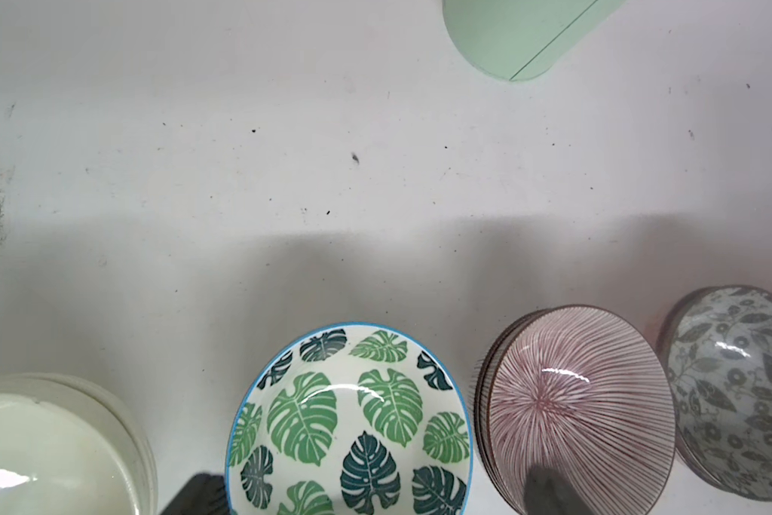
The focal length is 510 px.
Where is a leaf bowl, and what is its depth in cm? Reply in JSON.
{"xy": [345, 412], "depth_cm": 29.3}
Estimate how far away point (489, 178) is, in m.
0.374
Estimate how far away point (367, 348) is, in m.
0.277
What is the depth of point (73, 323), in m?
0.289
